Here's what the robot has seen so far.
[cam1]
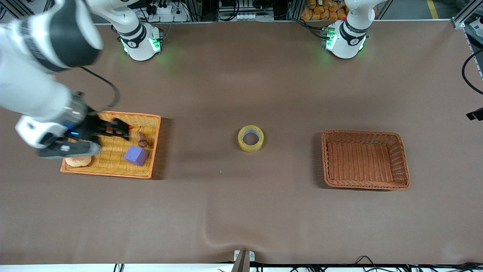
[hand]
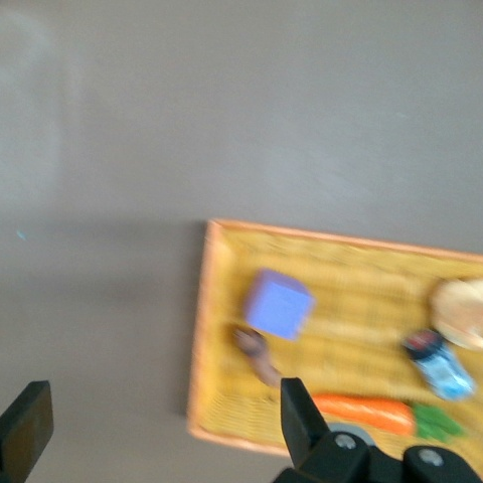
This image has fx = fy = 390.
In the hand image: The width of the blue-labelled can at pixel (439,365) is 45 mm.
